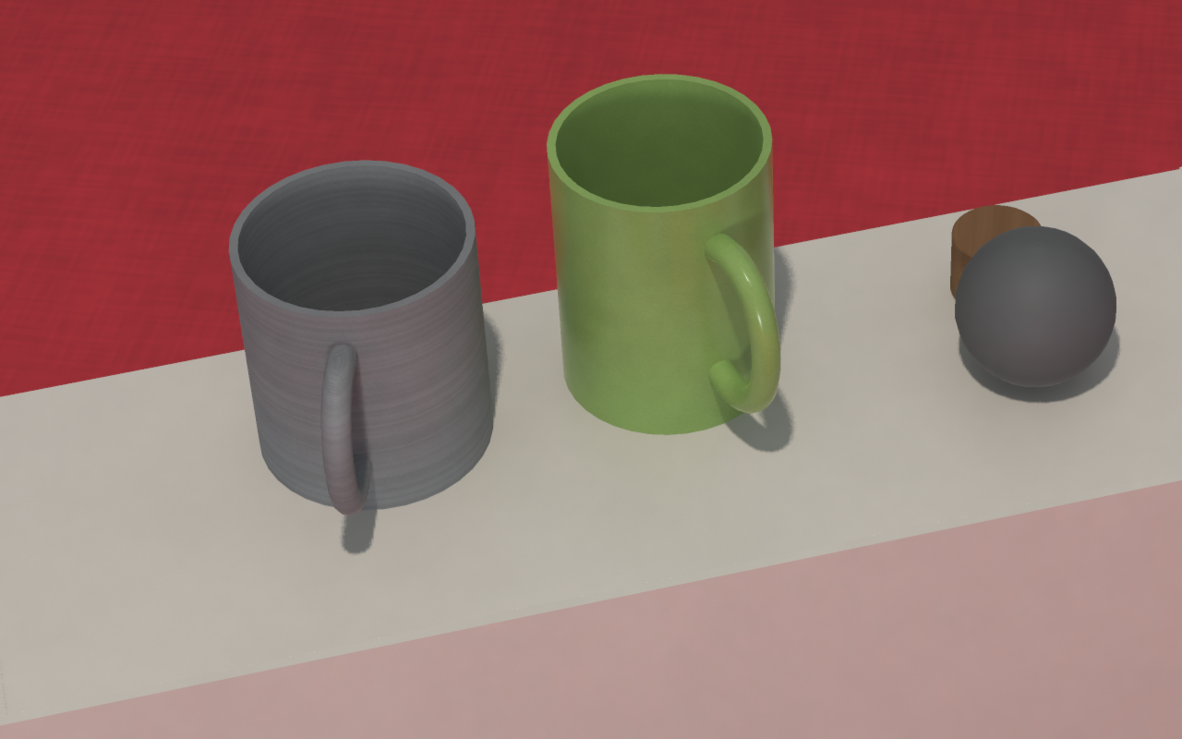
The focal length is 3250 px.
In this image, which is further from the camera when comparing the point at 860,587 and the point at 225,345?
the point at 225,345

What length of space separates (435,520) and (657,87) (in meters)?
0.17

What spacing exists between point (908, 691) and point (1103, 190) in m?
0.22

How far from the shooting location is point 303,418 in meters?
1.11

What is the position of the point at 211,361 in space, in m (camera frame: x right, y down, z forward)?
(-0.139, -0.003, 1.191)

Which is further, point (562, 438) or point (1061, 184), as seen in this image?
point (1061, 184)

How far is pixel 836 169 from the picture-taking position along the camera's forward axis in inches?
75.61

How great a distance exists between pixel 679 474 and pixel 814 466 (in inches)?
1.87

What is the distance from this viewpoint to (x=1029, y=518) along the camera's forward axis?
1113 millimetres

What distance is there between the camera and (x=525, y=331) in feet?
3.92

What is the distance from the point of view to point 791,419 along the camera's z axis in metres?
1.15

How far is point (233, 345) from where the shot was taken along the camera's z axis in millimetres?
1828

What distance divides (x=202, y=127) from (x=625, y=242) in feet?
3.05

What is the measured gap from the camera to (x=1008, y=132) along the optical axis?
1.94 metres

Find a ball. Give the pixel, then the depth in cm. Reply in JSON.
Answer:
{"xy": [1035, 306], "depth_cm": 111.9}

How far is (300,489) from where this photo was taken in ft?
3.71

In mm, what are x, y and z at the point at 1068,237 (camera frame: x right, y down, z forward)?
(167, -46, 1136)
